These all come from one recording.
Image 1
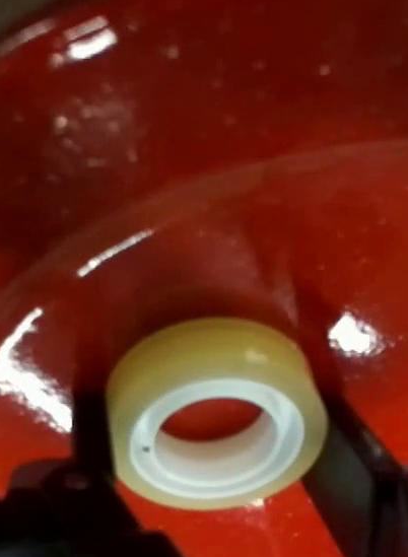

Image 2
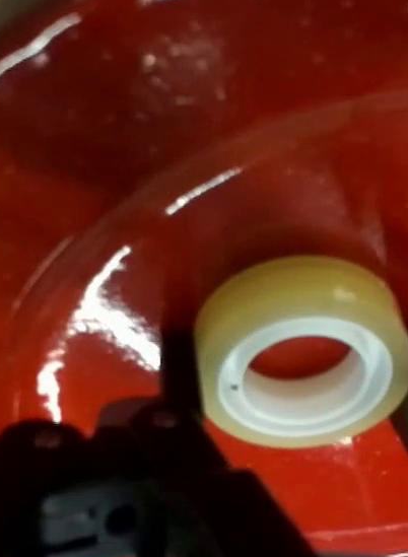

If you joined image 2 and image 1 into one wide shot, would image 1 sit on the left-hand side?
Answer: no
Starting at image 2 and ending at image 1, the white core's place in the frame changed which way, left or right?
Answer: left
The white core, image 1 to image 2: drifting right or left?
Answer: right
